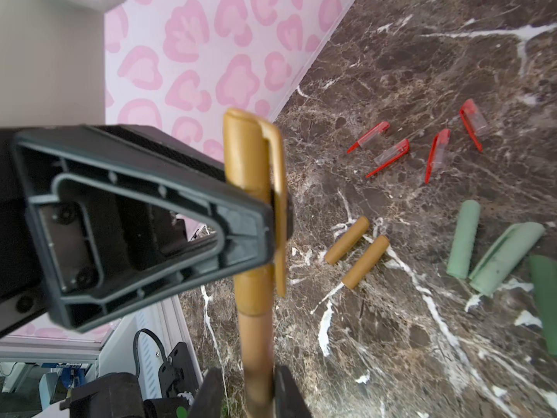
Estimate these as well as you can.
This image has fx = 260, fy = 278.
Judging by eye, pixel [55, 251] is 0.076 m from the camera.
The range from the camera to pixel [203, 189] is 0.069 m.
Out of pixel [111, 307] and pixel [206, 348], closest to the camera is pixel [111, 307].
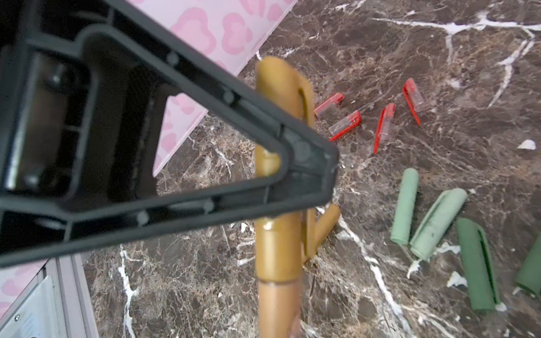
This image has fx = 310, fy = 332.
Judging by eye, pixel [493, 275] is 0.203 m from the camera.
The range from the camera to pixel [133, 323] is 0.360 m.
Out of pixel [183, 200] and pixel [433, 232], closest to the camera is pixel [183, 200].
